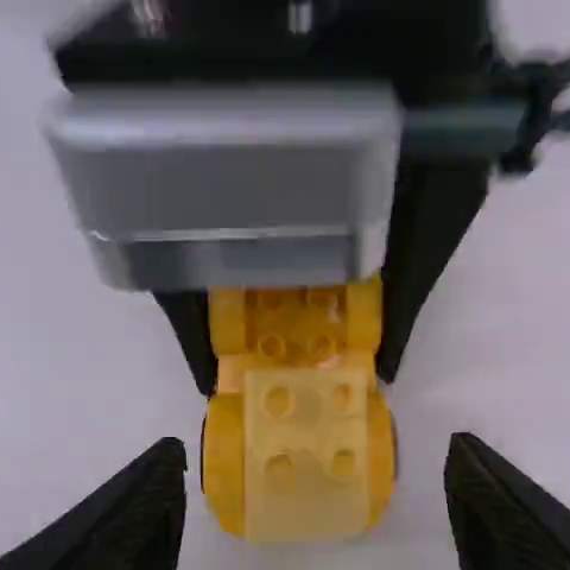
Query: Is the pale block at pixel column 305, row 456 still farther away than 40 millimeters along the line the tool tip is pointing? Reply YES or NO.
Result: NO
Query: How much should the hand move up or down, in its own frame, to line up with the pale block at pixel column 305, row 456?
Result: down by 21 millimeters
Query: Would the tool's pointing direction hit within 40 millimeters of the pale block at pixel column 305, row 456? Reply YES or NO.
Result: YES
